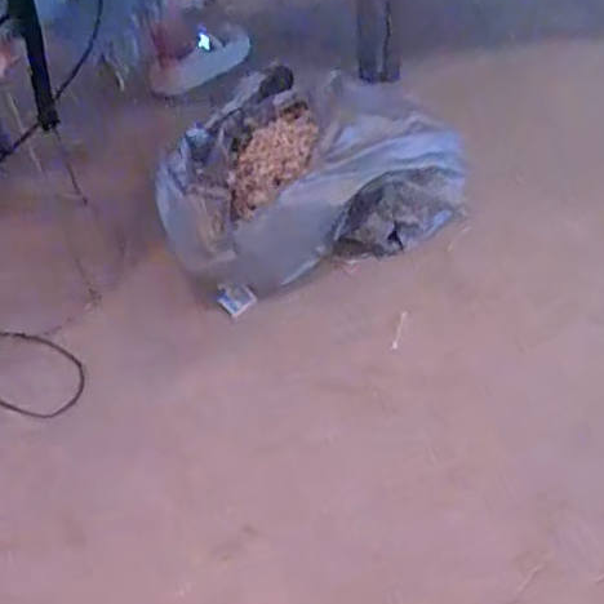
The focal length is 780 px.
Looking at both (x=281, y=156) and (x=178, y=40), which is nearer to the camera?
(x=281, y=156)

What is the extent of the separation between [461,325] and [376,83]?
1.780 feet

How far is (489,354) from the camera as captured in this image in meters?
1.10

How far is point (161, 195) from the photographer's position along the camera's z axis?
1.30 metres

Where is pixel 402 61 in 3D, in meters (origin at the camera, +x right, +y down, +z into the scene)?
(0.194, -0.467, 1.498)

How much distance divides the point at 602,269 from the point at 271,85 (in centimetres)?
64.9

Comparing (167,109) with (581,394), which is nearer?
(581,394)

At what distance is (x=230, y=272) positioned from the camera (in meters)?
1.20

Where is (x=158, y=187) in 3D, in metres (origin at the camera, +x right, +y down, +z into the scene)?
(-0.240, -0.191, 1.296)

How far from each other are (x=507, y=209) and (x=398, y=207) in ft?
0.76

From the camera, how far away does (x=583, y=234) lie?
133.4cm

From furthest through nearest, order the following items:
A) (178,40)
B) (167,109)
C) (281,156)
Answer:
(167,109)
(178,40)
(281,156)

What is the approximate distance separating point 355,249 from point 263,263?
0.14 meters

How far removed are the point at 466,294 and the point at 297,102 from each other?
1.601 ft

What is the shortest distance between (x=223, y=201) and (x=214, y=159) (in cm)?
8.5

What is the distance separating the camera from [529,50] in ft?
5.29

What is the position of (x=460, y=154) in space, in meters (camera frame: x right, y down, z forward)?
(0.265, -0.248, 1.300)

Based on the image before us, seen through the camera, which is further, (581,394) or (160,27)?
(160,27)

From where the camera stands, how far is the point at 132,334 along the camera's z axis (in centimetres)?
118.9

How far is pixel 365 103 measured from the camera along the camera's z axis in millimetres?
1411

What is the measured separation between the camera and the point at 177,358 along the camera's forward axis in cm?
117.3

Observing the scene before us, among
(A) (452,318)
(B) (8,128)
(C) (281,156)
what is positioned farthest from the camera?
(C) (281,156)

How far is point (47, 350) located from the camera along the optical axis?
3.792 ft
